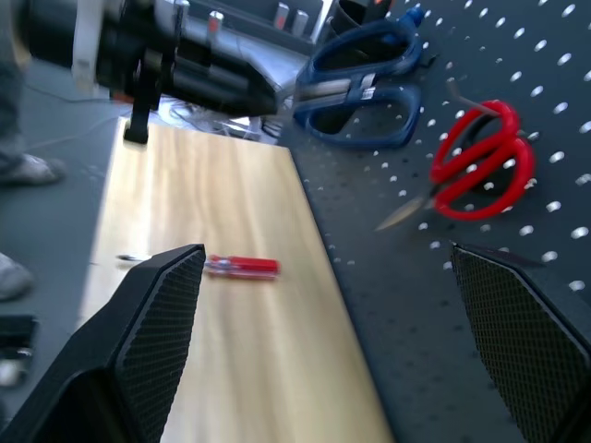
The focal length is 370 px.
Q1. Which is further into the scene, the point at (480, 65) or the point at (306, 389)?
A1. point at (306, 389)

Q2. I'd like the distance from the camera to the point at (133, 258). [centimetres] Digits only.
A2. 39.8

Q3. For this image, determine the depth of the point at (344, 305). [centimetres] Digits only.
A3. 46.0

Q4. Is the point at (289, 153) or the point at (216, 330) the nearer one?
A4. point at (216, 330)

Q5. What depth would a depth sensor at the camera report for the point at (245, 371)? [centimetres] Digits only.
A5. 35.6

